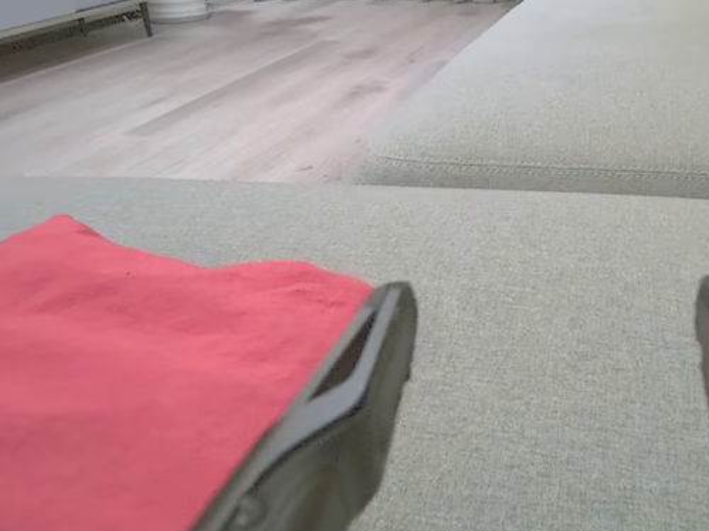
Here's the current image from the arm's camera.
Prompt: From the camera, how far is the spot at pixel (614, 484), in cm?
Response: It's roughly 22.7 cm from the lens.

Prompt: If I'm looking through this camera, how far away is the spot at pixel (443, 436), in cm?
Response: About 26.0 cm from the camera.

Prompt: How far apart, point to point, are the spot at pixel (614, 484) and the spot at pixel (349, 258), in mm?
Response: roughly 199 mm

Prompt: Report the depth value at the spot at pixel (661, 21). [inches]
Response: Close to 39.8 in.

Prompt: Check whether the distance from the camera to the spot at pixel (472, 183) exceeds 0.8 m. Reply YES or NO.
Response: NO

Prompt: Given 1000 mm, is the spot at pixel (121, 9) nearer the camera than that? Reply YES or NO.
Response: NO

